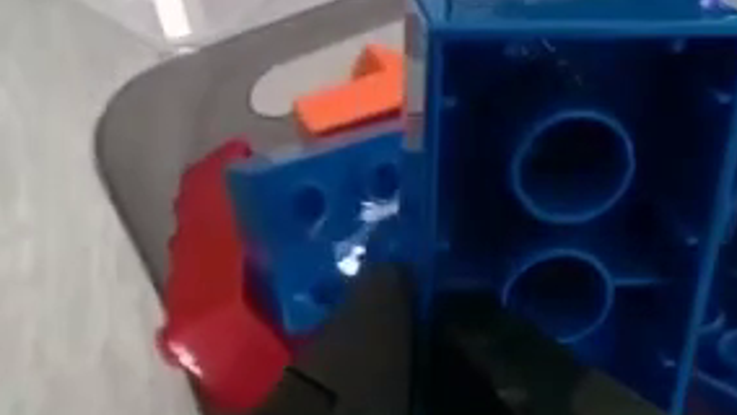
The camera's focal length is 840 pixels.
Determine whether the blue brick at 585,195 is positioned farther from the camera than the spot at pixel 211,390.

no

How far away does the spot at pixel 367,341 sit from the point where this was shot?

8.2 centimetres

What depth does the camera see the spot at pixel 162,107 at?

19.3 centimetres

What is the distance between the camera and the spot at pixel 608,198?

9.4 centimetres

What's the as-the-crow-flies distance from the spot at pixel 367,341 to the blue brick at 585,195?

3.1 centimetres

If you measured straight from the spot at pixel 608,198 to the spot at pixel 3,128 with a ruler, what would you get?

25.5 centimetres

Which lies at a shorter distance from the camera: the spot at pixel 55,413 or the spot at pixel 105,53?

the spot at pixel 55,413

